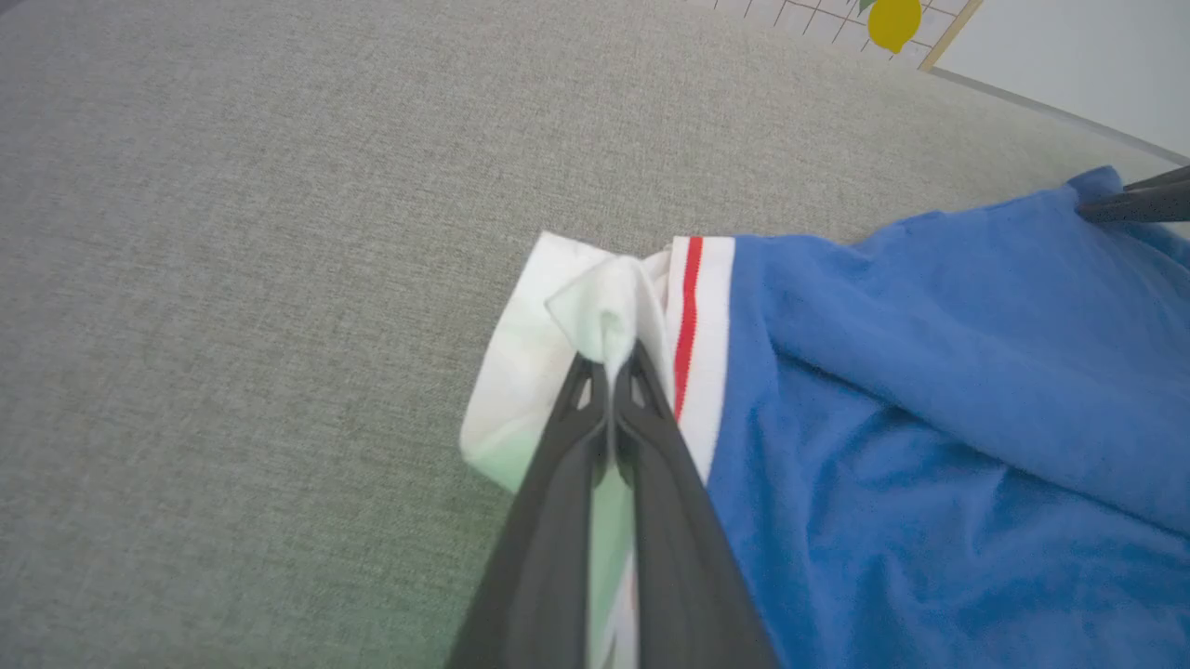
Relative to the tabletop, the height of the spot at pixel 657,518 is 0.06 m.
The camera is 0.13 m above the tabletop.
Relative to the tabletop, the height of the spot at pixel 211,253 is 0.00 m.
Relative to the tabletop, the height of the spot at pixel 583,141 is 0.00 m.
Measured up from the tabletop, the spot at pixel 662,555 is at 0.06 m.
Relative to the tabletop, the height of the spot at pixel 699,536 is 0.06 m.
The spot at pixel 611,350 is 0.05 m above the tabletop.
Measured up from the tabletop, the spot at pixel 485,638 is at 0.07 m.
